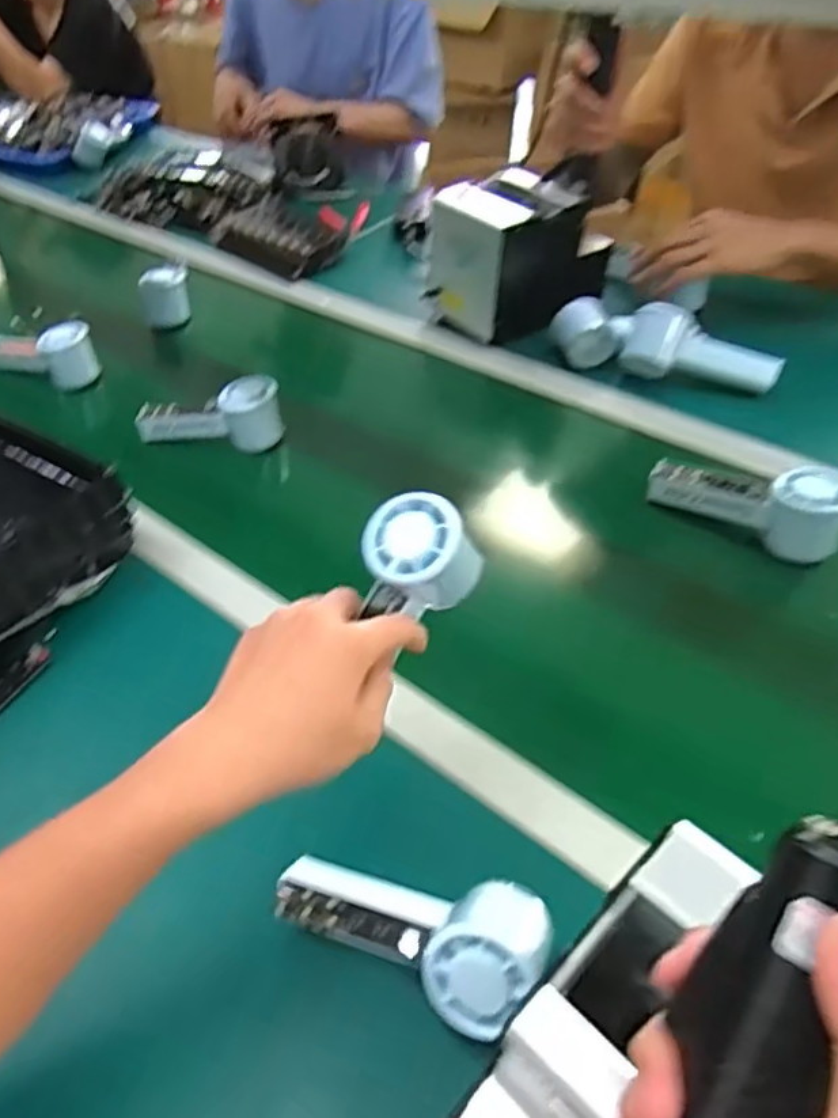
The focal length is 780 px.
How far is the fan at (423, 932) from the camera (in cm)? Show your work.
Endpoints: (299, 857), (524, 1003)
True span ~ 15.1 cm
Apparent span = sqrt((524 - 299)**2 + (1003 - 857)**2) = 268 px
Distance from the camera = focal length * true span / apparent span = 780 * 15.1 / 268 = 43.9 cm
